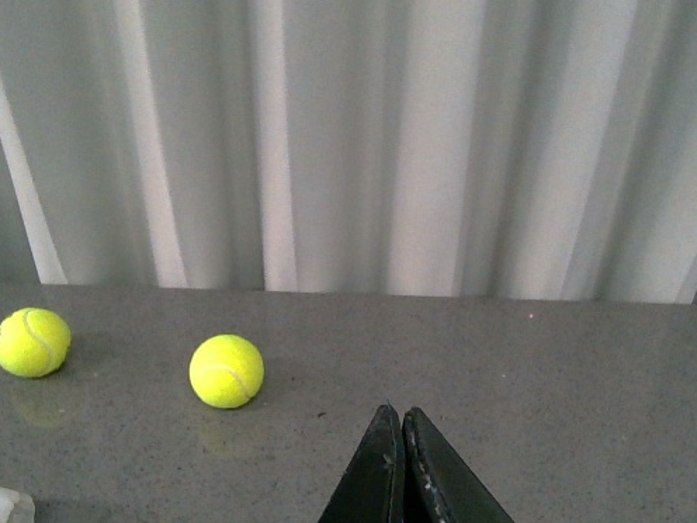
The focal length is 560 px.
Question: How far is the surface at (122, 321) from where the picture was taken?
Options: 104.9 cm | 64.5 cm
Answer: 64.5 cm

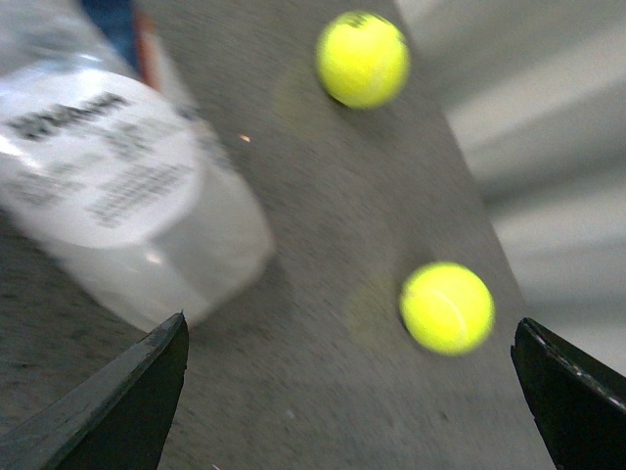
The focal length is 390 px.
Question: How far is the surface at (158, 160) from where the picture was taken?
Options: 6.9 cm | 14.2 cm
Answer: 14.2 cm

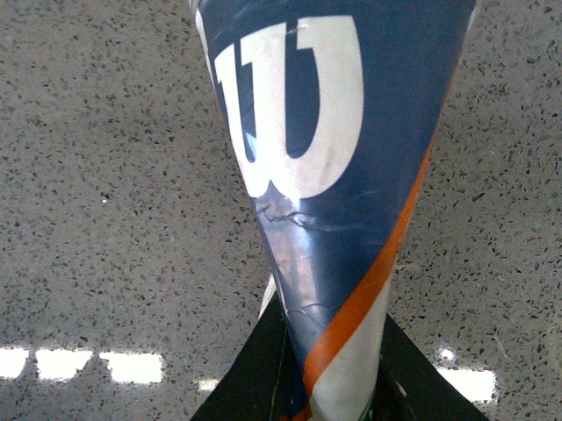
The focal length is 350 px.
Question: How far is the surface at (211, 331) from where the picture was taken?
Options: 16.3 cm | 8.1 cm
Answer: 16.3 cm

